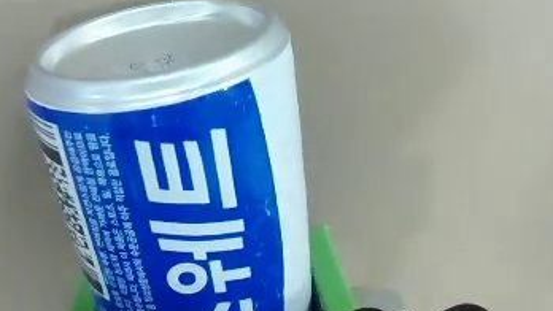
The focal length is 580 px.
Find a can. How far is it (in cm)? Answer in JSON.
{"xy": [162, 103], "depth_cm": 9.2}
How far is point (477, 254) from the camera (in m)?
0.185
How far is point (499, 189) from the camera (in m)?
0.176
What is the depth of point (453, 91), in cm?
15.9
